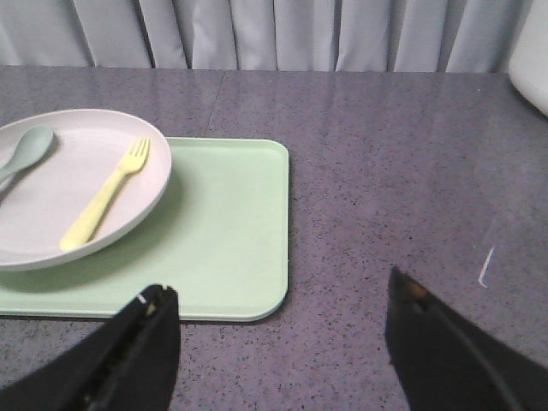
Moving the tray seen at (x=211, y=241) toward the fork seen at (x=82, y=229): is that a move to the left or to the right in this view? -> left
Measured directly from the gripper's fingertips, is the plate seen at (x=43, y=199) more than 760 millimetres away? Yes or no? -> No.
